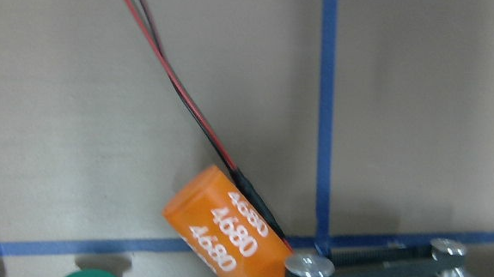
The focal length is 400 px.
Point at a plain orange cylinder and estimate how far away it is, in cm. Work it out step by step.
Location: (210, 213)
Opposite edges: (204, 262), (258, 215)
Apparent span = sqrt((258 - 204)^2 + (262 - 215)^2) = 72 px
Physical span: about 4.3 cm
Depth = focal length * physical span / apparent span = 400 * 4.3 / 72 = 23.9 cm
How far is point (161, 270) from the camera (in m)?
0.285
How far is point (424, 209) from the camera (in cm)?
29.1
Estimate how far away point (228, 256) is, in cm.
23.6
